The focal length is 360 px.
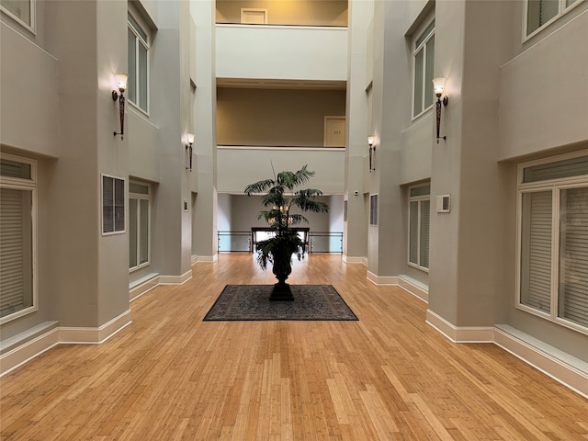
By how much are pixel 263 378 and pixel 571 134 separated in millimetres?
3746

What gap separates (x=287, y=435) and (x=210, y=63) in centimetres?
1106

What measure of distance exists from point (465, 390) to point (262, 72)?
11925 millimetres

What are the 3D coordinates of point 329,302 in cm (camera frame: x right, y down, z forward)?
(65, 150, 661)

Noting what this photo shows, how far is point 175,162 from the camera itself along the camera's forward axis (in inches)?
317

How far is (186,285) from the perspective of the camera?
26.6 feet

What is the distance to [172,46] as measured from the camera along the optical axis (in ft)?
26.5

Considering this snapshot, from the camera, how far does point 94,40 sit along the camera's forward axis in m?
4.35

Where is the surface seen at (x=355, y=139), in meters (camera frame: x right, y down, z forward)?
(1.97, -2.63, 11.71)

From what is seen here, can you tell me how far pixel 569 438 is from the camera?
2623 mm

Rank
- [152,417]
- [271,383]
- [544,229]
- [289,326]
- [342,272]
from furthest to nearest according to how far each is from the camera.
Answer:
[342,272], [289,326], [544,229], [271,383], [152,417]

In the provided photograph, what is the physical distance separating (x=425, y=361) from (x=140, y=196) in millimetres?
6095

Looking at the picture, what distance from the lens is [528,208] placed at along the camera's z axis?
4348 millimetres

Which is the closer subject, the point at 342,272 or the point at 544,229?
the point at 544,229

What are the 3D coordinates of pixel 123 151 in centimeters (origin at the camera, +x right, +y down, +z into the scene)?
(-238, -97, 507)

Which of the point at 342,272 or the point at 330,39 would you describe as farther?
the point at 330,39

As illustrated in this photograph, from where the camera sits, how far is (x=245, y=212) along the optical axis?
1720 cm

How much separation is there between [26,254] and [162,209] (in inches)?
157

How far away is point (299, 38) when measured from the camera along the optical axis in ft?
41.6

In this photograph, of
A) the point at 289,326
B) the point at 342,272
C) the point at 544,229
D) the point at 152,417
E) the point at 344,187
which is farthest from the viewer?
the point at 344,187

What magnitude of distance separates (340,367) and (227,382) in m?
1.19

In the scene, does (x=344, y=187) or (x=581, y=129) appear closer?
(x=581, y=129)

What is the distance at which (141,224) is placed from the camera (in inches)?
301
